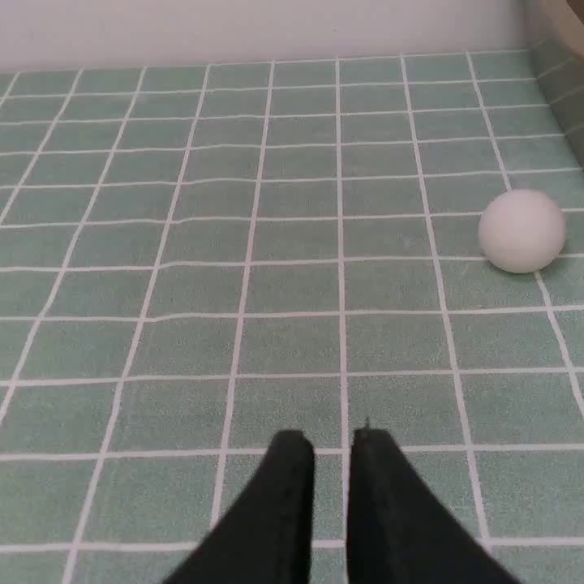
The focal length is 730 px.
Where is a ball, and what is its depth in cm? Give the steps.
Pixel: (523, 217)
Edges: (478, 231), (565, 231)
Span in pixels = 565 - 478 = 87 px
Actual span: about 3.9 cm
Distance from the camera = focal length * actual span / span in pixels = 730 * 3.9 / 87 = 32.7 cm
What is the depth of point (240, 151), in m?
0.458
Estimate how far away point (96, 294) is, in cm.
36.1
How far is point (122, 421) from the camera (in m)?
0.301
